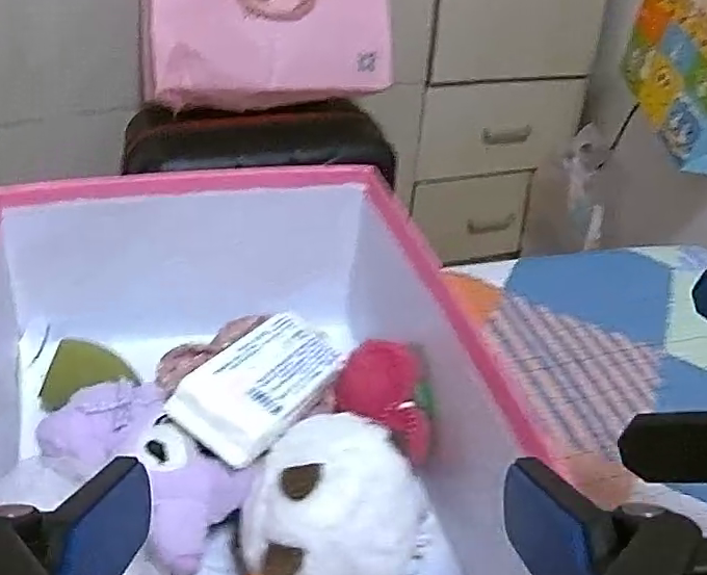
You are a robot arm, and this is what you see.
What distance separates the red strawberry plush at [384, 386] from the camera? 35.1 cm
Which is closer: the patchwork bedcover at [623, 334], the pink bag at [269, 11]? the patchwork bedcover
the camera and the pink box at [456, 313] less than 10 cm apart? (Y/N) N
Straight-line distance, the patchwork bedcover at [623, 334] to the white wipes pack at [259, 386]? 29.3 cm
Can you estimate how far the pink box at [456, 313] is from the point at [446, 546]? 11.3 cm
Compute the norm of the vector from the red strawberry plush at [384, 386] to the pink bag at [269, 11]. 73.0 cm
